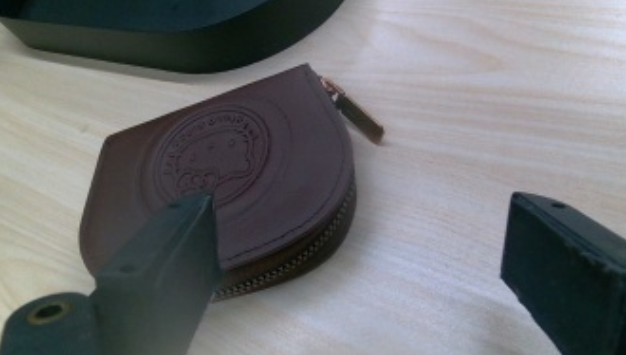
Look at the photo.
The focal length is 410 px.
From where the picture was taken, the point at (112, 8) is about 30 centimetres away.
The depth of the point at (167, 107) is 23 centimetres.
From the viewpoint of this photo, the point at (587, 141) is 15 centimetres away.
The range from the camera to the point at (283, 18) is 21 centimetres.
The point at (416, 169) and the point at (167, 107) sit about 14 centimetres from each other.
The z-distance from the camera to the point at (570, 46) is 17 centimetres.
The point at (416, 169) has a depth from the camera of 16 centimetres.
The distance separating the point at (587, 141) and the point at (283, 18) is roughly 15 centimetres.
